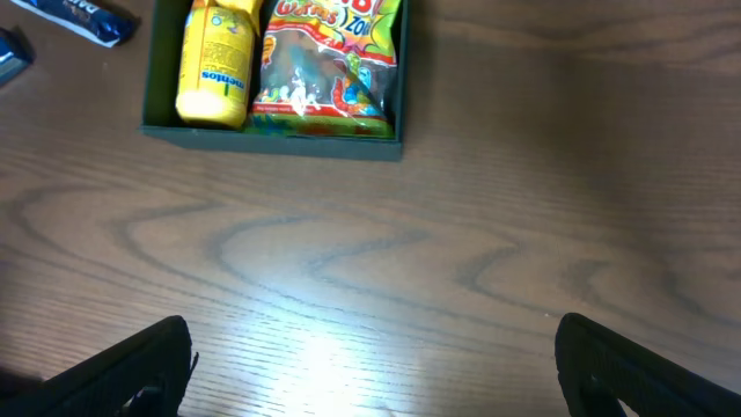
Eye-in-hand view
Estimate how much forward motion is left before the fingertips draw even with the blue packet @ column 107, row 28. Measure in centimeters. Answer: That'd be 30.8 cm.
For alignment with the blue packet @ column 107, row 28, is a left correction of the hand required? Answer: Yes.
